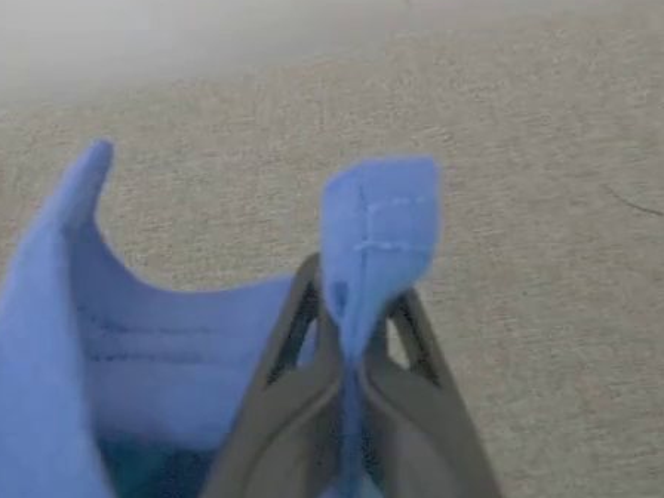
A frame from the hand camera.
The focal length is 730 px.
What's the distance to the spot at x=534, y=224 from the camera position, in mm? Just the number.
264
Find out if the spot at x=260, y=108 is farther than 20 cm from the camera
Yes
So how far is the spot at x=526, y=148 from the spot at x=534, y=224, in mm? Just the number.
37
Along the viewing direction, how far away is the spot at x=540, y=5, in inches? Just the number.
16.7
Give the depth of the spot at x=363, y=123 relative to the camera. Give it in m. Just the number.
0.303
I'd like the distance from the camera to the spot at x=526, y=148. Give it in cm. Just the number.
28.4
